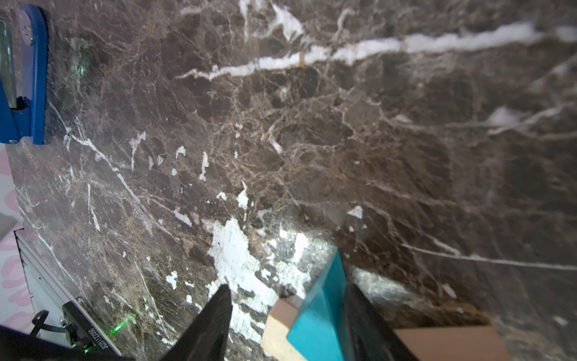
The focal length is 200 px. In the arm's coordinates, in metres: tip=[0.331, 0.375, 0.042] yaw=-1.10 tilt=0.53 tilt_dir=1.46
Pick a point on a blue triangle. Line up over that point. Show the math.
Blue triangle: at (321, 313)
Going straight down, the gripper lands at: (310, 263)
Error right in the image ≈ 0.017 m
Error up in the image ≈ -0.003 m
Image right, in the arm's axes = (cos(yaw), sin(yaw)) = (cos(-1.10), sin(-1.10)) = (0.454, -0.891)
Image up, in the arm's axes = (-sin(yaw), cos(yaw)) = (0.891, 0.454)
Move = error right × image right + error up × image up = 0.017 × (0.454, -0.891) + (-0.003) × (0.891, 0.454) = (0.005, -0.017) m
Goal = tip + move = (0.331, 0.375) + (0.005, -0.017) = (0.336, 0.358) m
Length of the move = √(0.005² + (-0.017)²) = 0.018 m
Lined up to begin with (within 0.02 m)? 0.018 < 0.02, so yes
